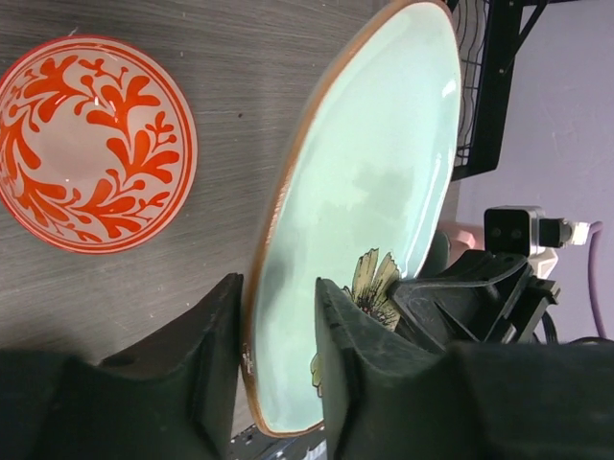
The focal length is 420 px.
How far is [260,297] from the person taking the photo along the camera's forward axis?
133 mm

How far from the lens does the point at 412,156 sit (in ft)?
0.734

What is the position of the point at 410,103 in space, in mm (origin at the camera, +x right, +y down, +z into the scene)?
(48, -60, 199)

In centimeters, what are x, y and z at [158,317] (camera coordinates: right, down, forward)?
(-12.1, 7.1, 33.0)

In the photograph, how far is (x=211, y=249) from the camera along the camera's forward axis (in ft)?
1.176

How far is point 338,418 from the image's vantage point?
0.090m

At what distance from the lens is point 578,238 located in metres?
0.337

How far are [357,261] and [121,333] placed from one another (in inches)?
7.79

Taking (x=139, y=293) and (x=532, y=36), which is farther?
(x=532, y=36)

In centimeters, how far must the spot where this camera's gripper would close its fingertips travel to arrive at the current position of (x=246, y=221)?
24.0

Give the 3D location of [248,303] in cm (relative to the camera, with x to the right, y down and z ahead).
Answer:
(-1.8, 2.3, 13.0)

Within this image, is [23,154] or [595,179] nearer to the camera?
[23,154]

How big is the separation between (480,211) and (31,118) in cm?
74.8

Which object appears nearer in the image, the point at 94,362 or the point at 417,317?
the point at 417,317

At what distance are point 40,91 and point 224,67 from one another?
14.9 centimetres

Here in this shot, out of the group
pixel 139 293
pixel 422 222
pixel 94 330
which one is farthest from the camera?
pixel 139 293

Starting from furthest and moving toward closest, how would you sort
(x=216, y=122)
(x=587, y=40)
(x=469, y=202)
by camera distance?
(x=469, y=202)
(x=587, y=40)
(x=216, y=122)

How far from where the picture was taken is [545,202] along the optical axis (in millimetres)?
725

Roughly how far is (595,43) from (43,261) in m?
0.779

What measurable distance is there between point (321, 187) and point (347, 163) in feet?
0.066

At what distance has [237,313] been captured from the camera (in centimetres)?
12.8

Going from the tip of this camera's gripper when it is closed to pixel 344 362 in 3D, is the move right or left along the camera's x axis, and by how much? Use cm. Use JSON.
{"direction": "right", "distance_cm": 1.8}

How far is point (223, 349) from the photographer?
102 millimetres

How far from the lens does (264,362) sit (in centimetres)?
14.5

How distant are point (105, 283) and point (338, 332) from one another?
24.8 centimetres

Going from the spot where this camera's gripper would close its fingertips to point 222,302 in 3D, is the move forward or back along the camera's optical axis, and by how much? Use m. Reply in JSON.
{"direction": "back", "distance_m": 0.038}

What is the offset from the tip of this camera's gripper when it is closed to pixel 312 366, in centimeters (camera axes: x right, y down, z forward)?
(1.3, 4.2, 3.7)
